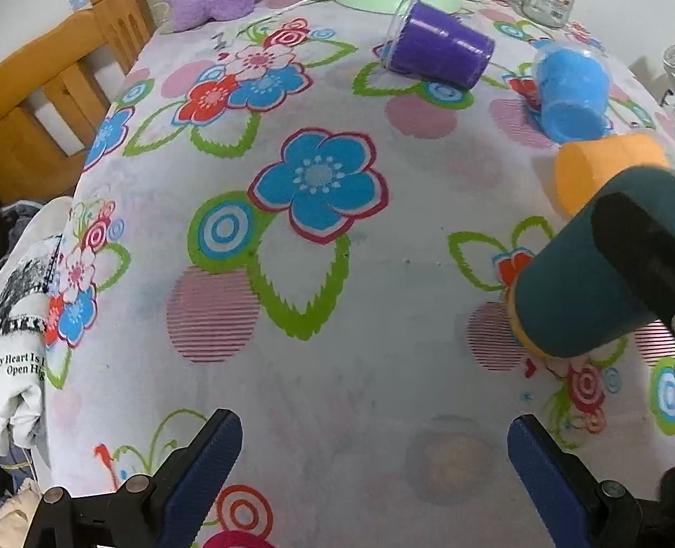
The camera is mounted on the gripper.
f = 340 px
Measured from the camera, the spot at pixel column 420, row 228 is 19.6 cm away.
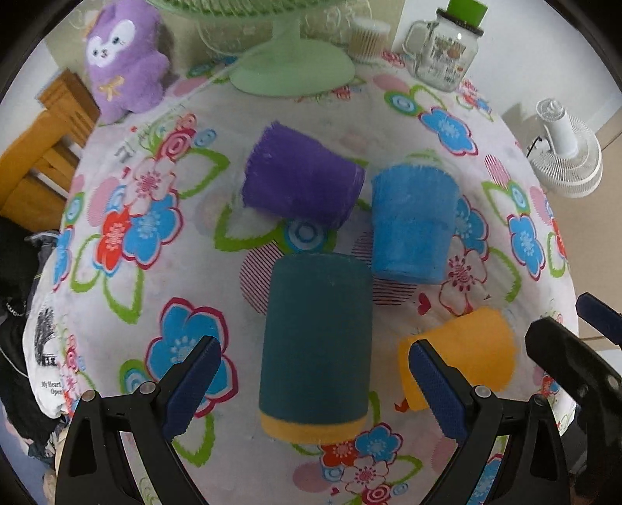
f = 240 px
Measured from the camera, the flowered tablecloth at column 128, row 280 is 17.5 cm away.
